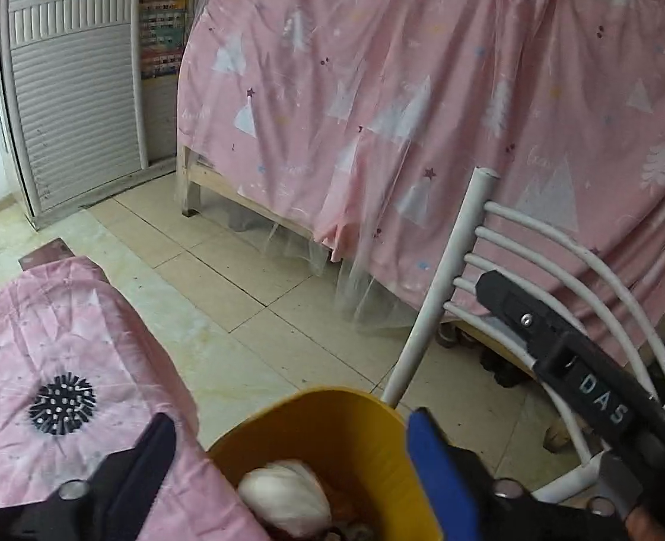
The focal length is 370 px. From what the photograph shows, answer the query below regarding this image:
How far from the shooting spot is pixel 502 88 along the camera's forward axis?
851 mm

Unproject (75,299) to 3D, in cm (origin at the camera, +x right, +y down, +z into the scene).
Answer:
(-21.4, 1.7, 25.0)

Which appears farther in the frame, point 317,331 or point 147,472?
point 317,331

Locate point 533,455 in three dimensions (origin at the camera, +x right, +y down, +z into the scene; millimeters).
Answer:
(742, 617, 1035)

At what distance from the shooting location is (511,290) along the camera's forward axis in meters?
0.149

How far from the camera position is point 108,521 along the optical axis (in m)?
0.053

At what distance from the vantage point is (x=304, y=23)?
1080mm

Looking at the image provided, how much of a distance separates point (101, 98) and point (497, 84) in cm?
183.9

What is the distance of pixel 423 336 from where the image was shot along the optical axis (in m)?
0.493

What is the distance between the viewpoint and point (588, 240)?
851 millimetres

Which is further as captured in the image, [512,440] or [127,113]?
[127,113]

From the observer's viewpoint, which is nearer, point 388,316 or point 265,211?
point 388,316

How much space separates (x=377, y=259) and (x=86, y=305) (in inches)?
38.73

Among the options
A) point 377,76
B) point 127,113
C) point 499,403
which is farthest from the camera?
point 127,113

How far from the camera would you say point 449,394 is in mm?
1182

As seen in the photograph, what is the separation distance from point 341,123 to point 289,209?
0.376 meters

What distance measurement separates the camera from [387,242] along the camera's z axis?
1.134m

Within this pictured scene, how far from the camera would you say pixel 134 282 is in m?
1.334

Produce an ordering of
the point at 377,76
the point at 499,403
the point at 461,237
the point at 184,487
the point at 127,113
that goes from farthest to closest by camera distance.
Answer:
the point at 127,113 → the point at 499,403 → the point at 377,76 → the point at 461,237 → the point at 184,487

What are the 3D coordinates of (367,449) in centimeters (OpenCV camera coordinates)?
(4.7, 21.2, 39.9)

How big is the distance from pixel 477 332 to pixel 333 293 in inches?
23.85

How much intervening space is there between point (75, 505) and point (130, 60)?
7.163 feet

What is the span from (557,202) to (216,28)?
1.392 m
